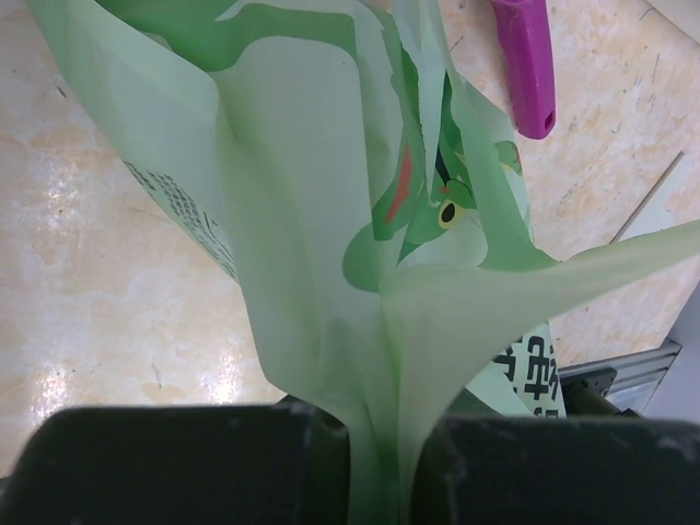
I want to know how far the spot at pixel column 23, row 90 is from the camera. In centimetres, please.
19.7 centimeters

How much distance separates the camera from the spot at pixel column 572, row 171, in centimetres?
39.3 centimeters

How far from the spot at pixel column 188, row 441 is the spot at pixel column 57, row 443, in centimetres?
0.9 centimeters

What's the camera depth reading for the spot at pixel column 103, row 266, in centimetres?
24.5 centimeters

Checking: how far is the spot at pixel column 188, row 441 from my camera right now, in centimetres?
3.3 centimeters

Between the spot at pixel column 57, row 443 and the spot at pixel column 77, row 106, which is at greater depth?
The spot at pixel column 77, row 106

